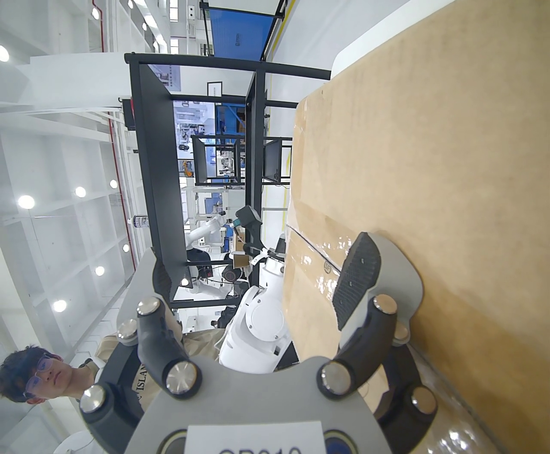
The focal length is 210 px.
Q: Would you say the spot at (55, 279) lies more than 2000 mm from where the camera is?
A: Yes.
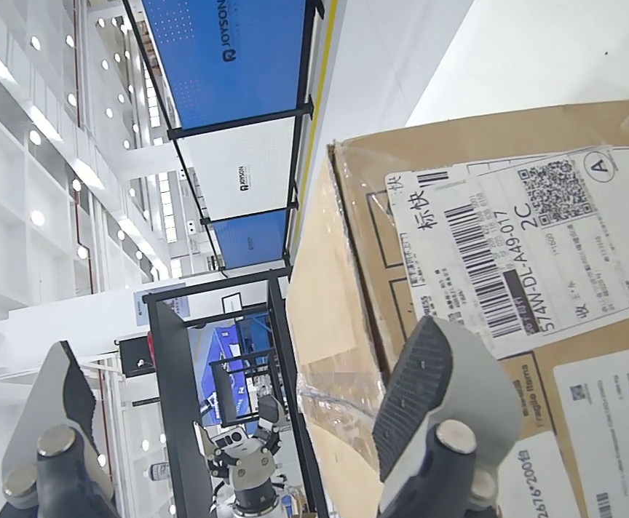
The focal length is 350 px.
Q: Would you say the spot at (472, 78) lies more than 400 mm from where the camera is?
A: No.
